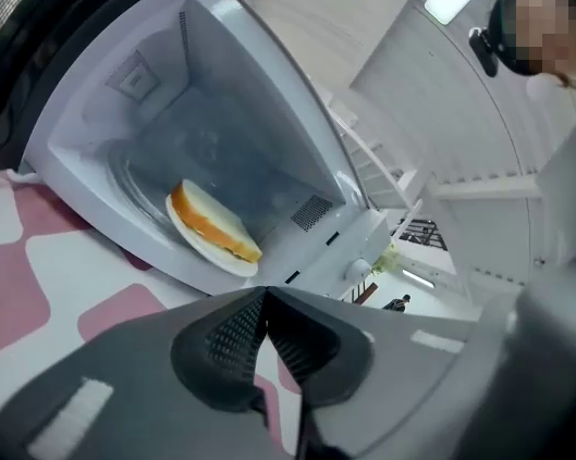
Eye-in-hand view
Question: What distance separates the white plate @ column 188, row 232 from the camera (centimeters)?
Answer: Approx. 14.7cm.

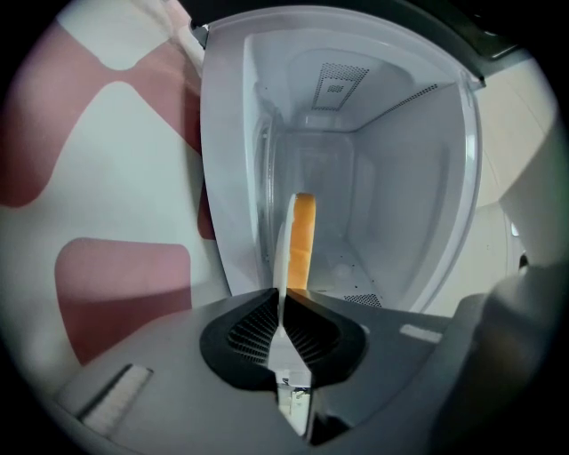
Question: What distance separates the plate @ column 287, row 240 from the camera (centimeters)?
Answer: Approx. 11.3cm.

